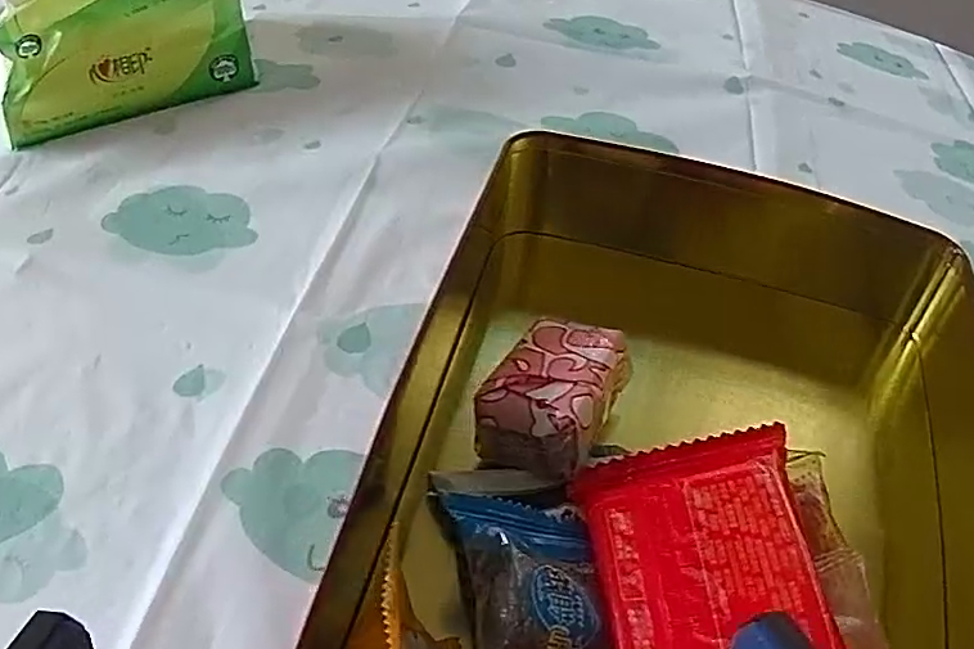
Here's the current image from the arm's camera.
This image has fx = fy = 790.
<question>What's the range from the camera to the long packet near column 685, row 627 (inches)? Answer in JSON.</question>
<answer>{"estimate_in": 6.5}</answer>
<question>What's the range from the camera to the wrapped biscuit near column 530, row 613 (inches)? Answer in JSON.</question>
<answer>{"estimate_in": 6.6}</answer>
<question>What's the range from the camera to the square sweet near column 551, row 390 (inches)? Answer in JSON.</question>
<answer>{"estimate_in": 8.4}</answer>
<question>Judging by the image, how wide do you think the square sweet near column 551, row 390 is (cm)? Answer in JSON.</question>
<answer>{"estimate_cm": 3.7}</answer>
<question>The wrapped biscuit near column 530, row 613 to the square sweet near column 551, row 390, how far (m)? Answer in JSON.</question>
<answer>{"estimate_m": 0.067}</answer>
